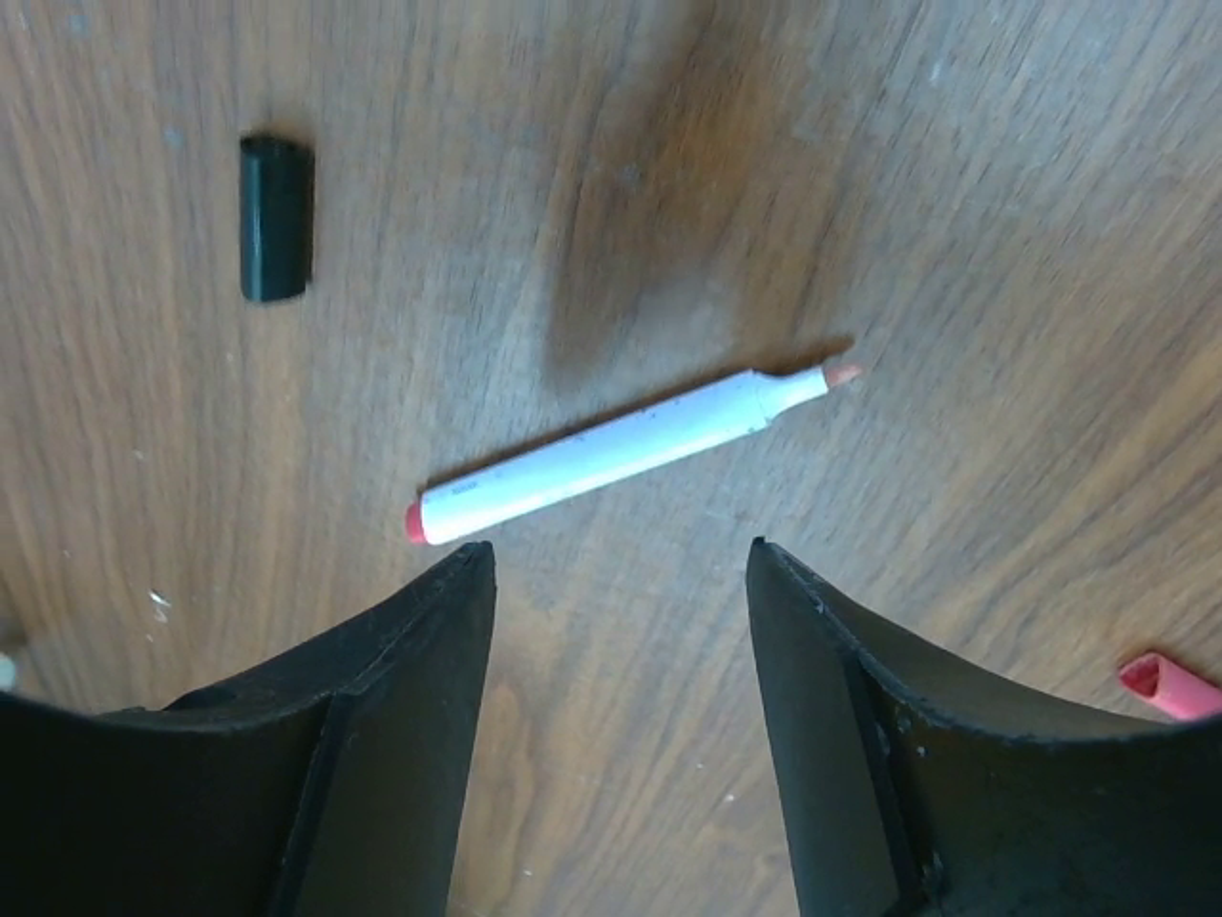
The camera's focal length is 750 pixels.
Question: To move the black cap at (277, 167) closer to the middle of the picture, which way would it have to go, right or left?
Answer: right

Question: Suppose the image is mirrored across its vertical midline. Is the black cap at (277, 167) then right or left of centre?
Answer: right

